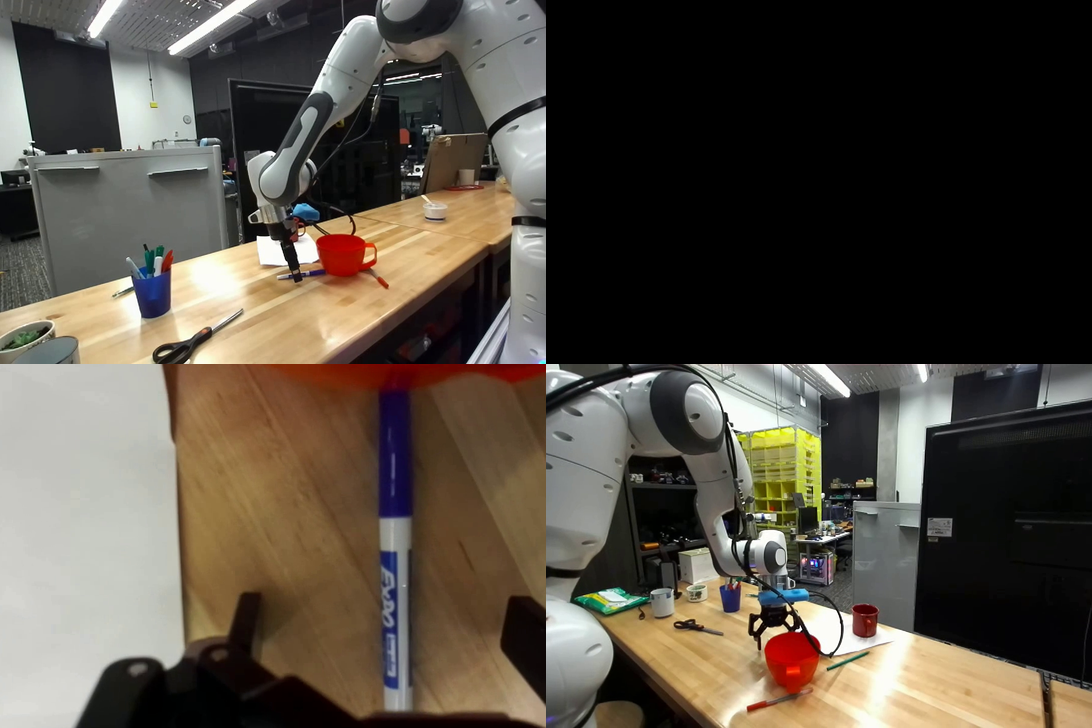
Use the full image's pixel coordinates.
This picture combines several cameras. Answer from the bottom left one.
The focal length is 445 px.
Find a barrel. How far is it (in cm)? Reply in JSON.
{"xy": [404, 610], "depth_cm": 15.9}
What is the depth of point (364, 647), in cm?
16.7
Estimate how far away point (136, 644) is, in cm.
16.2
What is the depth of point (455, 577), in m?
0.165
